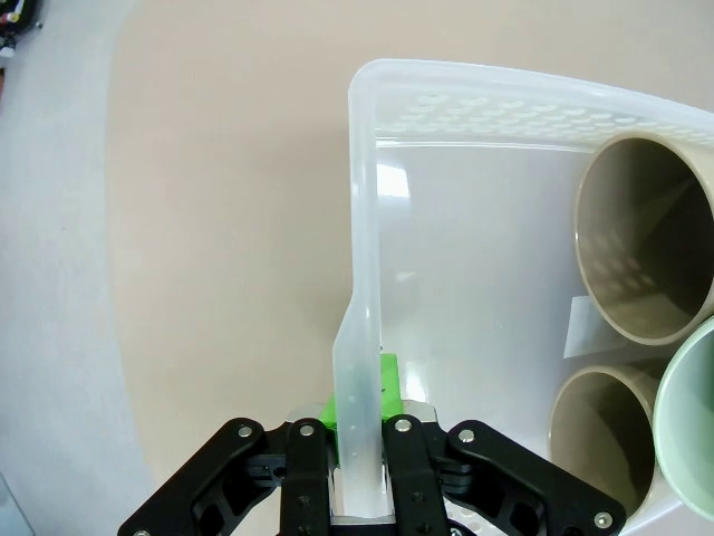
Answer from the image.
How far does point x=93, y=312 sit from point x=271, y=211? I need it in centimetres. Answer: About 22.4 centimetres.
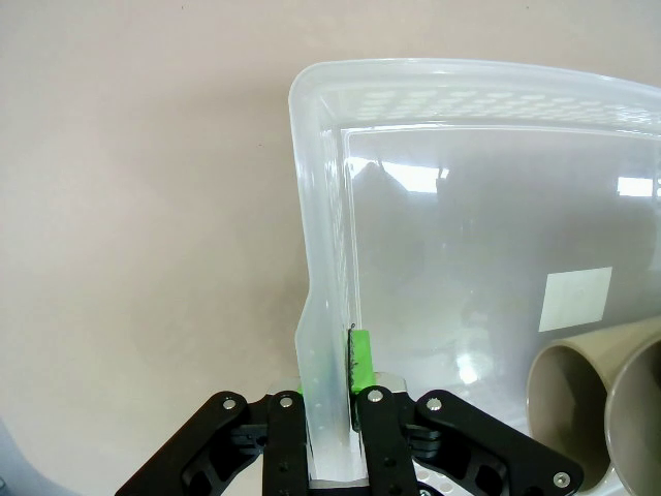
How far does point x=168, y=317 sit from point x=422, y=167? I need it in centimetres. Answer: About 17.1 centimetres.
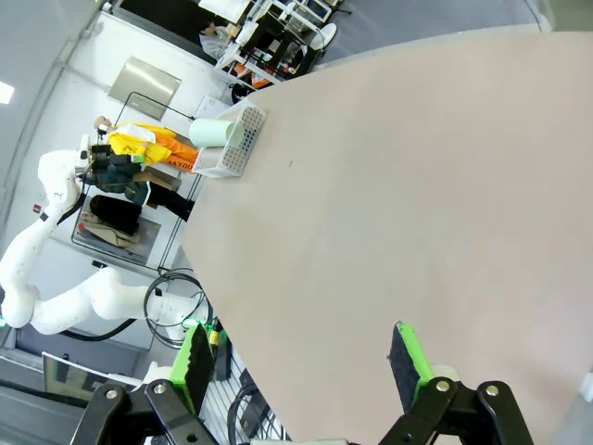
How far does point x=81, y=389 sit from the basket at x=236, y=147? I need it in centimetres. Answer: About 107.6 centimetres.
